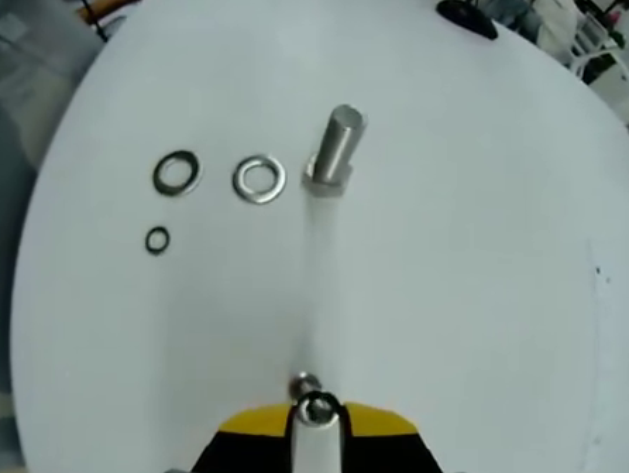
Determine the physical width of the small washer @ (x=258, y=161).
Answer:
~0.035 meters.
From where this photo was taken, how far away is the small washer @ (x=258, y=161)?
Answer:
~0.192 meters.
